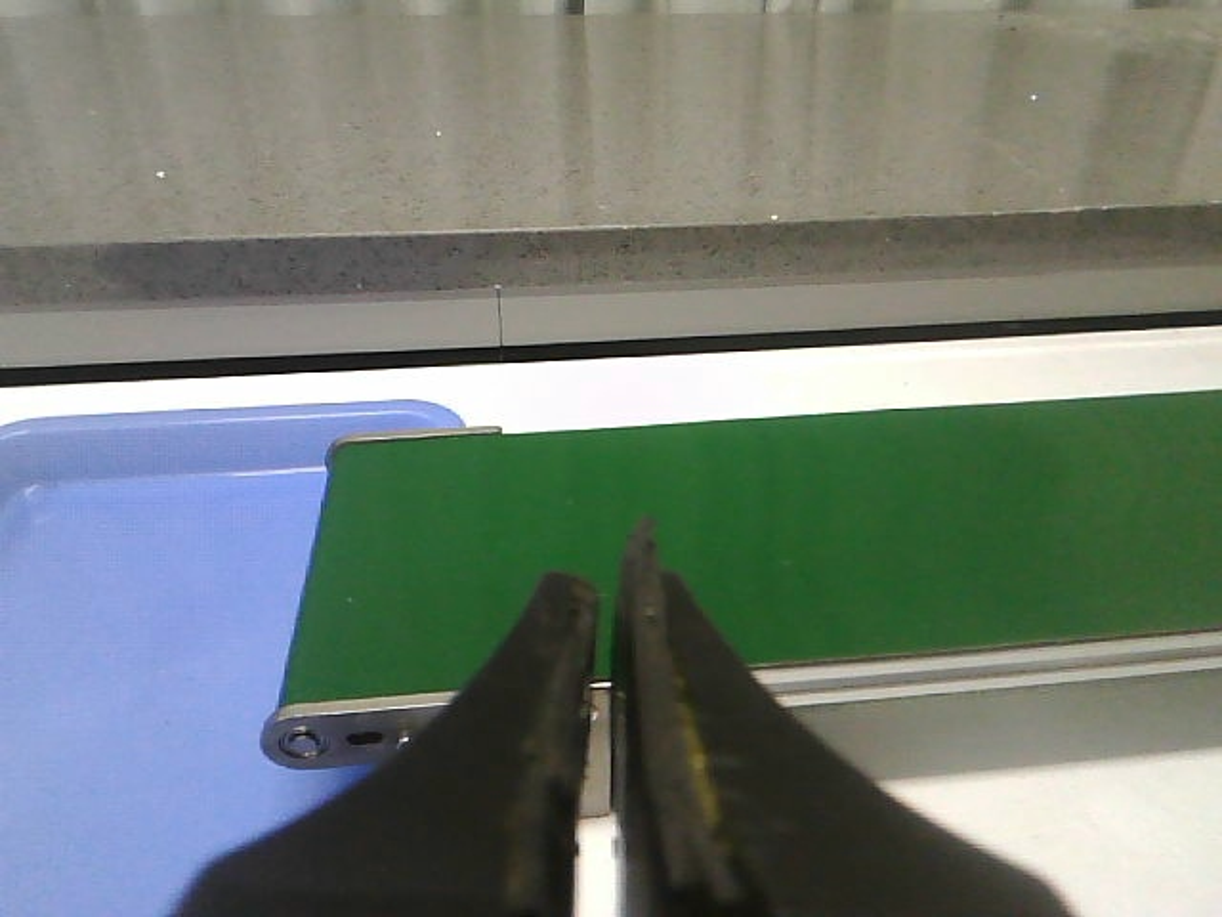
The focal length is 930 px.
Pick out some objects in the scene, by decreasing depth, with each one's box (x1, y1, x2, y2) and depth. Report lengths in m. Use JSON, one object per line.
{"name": "blue plastic tray", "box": [0, 401, 462, 917], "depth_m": 0.462}
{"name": "green board", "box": [283, 392, 1222, 703], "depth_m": 0.389}

